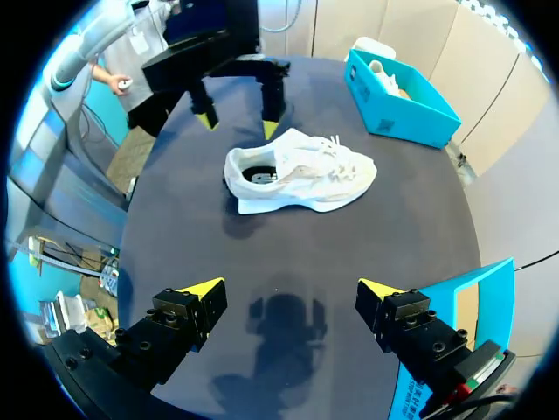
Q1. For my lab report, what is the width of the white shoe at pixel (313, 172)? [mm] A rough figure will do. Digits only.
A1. 124

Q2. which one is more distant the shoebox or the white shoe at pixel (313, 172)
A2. shoebox

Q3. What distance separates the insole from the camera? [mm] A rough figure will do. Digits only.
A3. 327

